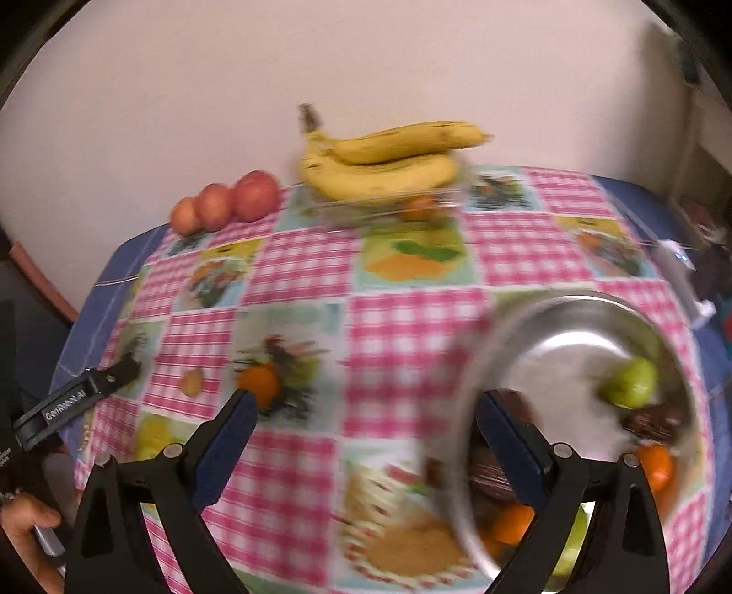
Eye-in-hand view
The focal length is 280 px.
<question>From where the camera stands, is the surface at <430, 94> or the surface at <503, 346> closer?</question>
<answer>Looking at the surface at <430, 94> and the surface at <503, 346>, the camera sits closer to the surface at <503, 346>.</answer>
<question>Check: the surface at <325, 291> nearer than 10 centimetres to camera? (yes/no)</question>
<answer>no</answer>
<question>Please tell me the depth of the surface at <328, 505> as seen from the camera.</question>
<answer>The estimated depth of the surface at <328, 505> from the camera is 16.4 centimetres.</answer>
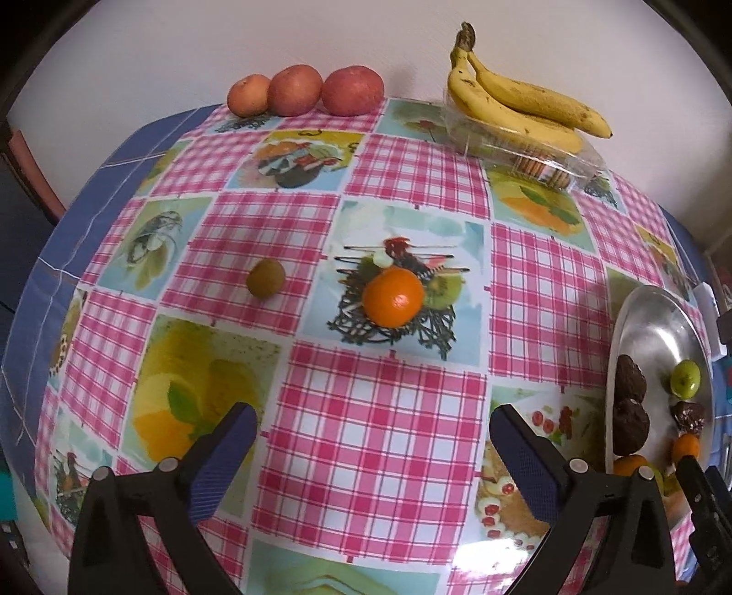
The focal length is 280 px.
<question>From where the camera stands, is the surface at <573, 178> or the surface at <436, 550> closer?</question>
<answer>Looking at the surface at <573, 178> and the surface at <436, 550>, the camera sits closer to the surface at <436, 550>.</answer>
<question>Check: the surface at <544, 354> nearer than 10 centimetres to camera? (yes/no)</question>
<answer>no</answer>
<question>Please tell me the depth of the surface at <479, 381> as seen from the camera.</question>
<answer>The estimated depth of the surface at <479, 381> from the camera is 16.1 centimetres.</answer>
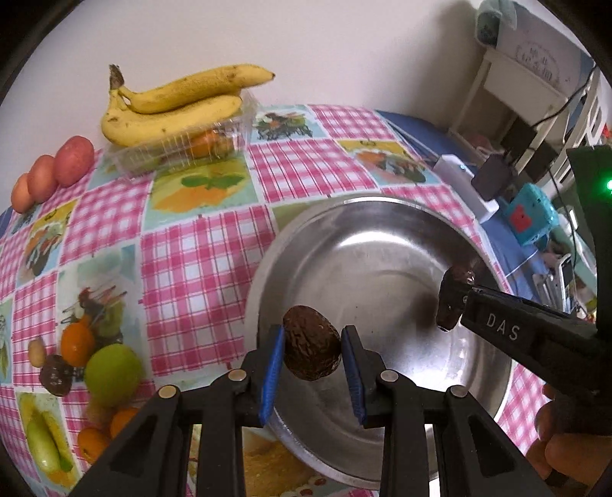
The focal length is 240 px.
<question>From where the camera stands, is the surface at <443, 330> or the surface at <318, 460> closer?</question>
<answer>Looking at the surface at <443, 330> and the surface at <318, 460>, the camera sits closer to the surface at <318, 460>.</answer>
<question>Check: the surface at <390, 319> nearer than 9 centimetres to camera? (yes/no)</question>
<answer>no</answer>
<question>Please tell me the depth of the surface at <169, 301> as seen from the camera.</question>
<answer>The estimated depth of the surface at <169, 301> from the camera is 15.7 centimetres.</answer>
